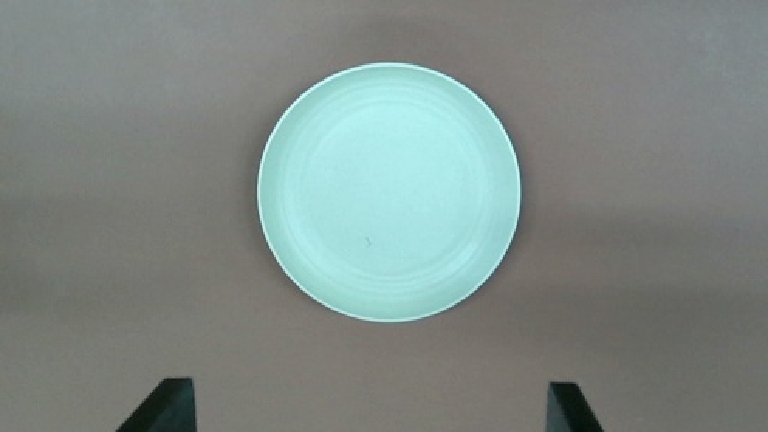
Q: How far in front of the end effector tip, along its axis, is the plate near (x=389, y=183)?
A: Approximately 14.5 inches
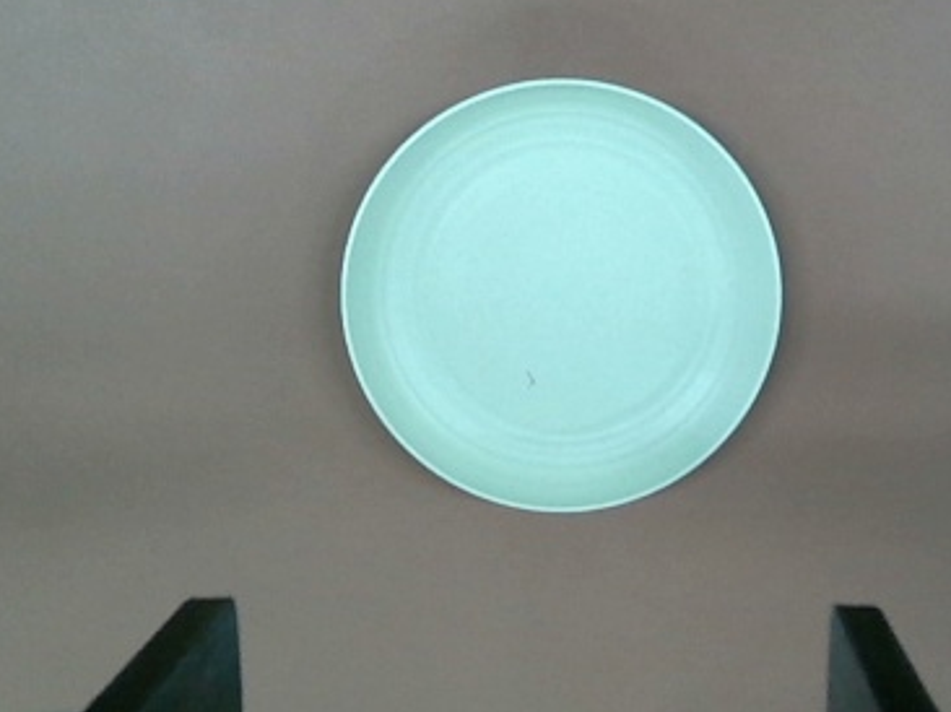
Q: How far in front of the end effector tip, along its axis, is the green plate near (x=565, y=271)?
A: Approximately 14.6 inches
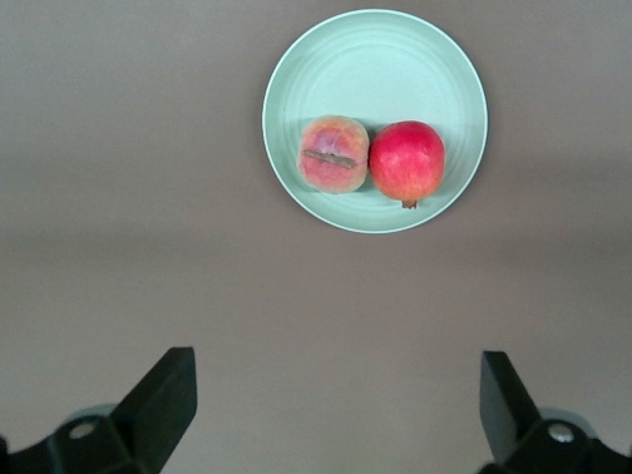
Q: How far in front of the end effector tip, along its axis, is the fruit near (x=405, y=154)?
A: Approximately 11.6 inches
